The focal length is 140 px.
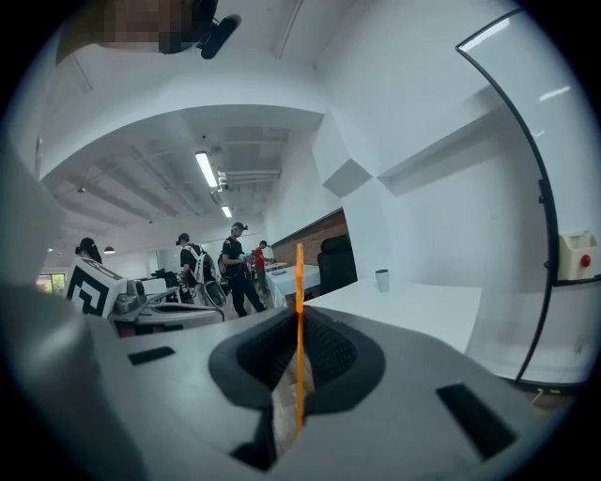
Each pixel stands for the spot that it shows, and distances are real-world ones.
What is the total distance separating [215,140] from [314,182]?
182.3cm

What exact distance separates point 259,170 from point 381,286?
9.535 feet

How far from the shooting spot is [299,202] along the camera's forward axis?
2.233 metres

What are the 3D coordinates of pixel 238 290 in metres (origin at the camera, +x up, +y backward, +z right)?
(-0.915, -2.307, -1.116)

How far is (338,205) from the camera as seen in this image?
1349mm

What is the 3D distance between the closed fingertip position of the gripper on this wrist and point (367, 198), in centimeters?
102.1

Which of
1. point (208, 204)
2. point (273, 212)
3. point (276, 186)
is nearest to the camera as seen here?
point (276, 186)

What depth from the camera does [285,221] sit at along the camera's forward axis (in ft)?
10.116

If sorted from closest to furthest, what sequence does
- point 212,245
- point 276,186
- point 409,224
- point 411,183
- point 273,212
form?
point 411,183
point 409,224
point 276,186
point 273,212
point 212,245

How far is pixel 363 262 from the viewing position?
108.1cm

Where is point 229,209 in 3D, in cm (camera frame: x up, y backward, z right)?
(100.9, -453.5, -246.7)

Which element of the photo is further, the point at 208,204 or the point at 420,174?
the point at 208,204

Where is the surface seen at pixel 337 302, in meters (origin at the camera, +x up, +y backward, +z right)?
(-0.365, -0.755, 0.208)

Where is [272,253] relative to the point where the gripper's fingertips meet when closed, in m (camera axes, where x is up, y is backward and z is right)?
(-0.509, -5.467, -1.125)

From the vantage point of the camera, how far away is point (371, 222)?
37.34 inches

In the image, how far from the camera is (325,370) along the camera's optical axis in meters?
0.066

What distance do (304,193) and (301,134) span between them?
0.848 metres

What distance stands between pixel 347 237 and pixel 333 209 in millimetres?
327

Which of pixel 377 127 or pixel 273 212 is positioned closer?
pixel 377 127

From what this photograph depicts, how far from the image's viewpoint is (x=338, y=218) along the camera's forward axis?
159.8 cm

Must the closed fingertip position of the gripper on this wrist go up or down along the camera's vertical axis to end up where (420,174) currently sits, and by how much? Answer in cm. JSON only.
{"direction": "up", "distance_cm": 46.1}

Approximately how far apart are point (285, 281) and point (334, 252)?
678 mm

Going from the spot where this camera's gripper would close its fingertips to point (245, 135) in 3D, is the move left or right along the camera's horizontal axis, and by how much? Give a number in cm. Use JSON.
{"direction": "left", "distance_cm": 89.9}

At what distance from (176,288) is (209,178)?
8.339 ft

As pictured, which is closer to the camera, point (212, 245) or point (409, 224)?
point (409, 224)

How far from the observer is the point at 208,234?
4779 mm

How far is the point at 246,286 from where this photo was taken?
242.2 cm
